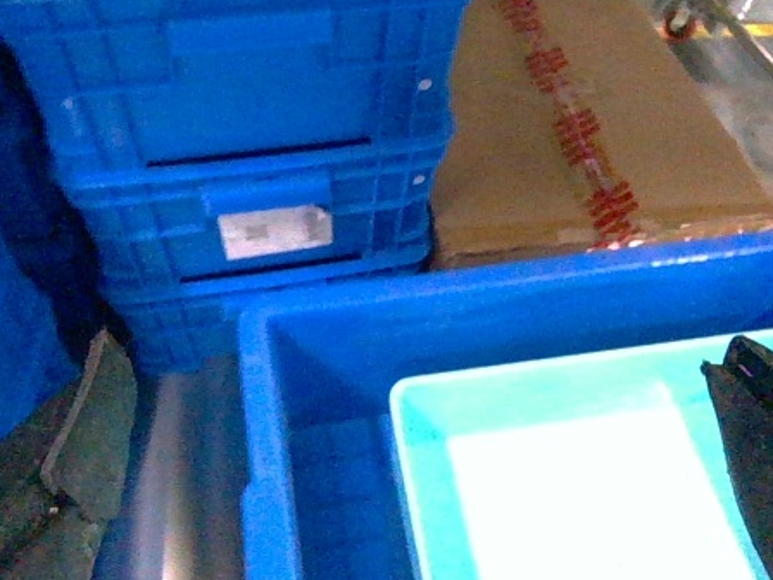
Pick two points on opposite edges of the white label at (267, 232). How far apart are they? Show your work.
Actual span ≈ 9.6 cm
Edges: (221, 238), (332, 225)
Span in the image = √((332 − 221)² + (238 − 225)²) = 112 px
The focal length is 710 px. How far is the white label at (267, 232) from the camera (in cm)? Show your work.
Depth = focal length × actual span / span in the image = 710 × 9.6 / 112 = 60.9 cm
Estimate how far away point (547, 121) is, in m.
0.799
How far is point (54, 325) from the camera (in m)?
0.629
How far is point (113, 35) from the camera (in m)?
0.443
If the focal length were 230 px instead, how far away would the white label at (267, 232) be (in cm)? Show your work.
Depth = focal length × actual span / span in the image = 230 × 9.6 / 112 = 19.7 cm
